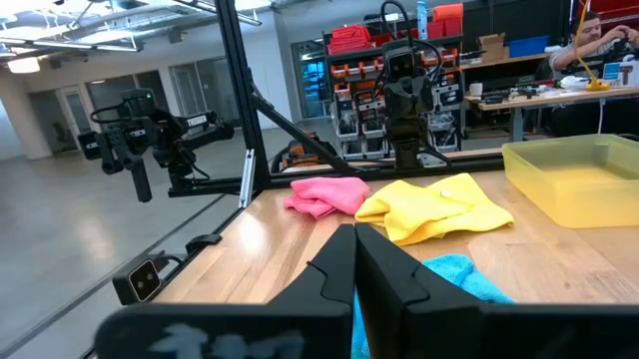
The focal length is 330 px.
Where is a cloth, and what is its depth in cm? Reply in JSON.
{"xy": [420, 212], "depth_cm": 48.6}
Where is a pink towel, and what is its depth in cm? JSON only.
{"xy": [322, 195], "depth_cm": 61.0}
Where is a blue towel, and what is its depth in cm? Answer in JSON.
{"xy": [453, 265], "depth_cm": 34.6}
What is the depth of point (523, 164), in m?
0.532
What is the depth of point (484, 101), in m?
1.976
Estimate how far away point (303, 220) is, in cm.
59.1
